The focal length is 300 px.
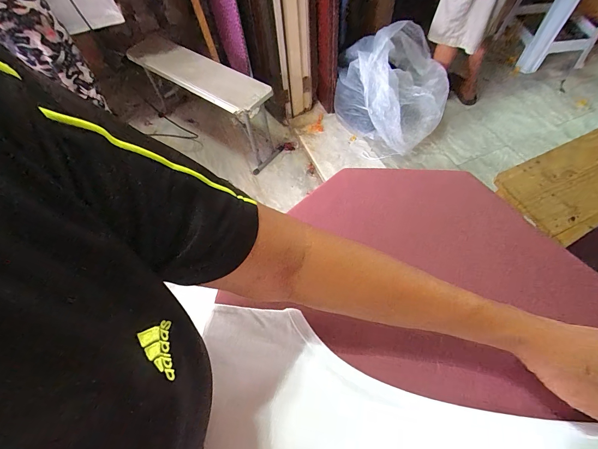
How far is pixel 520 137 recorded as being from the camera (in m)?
1.51

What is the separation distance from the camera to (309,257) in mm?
273

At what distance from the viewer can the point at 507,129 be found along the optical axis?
5.087ft

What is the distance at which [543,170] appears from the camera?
798mm

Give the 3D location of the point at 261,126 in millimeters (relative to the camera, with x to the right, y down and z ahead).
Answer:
(-206, -540, 1673)

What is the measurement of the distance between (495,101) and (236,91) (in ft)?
4.57

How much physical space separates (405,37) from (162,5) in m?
1.09

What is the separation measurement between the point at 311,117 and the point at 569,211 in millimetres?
1290

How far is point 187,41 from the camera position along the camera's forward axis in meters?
1.51

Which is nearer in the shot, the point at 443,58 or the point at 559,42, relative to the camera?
the point at 443,58

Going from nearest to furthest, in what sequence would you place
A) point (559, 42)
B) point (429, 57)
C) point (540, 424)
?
1. point (540, 424)
2. point (429, 57)
3. point (559, 42)

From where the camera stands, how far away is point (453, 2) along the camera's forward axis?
53.28 inches

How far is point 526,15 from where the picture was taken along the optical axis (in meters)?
1.88

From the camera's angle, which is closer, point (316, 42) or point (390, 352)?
point (390, 352)

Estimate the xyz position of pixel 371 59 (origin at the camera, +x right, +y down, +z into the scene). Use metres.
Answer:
(0.317, -0.722, 1.332)

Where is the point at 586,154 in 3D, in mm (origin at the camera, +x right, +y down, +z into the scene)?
(778, -188, 822)

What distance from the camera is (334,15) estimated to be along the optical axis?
4.175 feet

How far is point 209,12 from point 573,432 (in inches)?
69.22

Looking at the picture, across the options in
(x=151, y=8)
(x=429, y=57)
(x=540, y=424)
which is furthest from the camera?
(x=429, y=57)

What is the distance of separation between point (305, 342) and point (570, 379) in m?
0.23

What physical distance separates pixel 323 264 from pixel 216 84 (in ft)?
4.63

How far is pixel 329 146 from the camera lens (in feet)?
5.52

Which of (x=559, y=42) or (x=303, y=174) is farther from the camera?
(x=559, y=42)
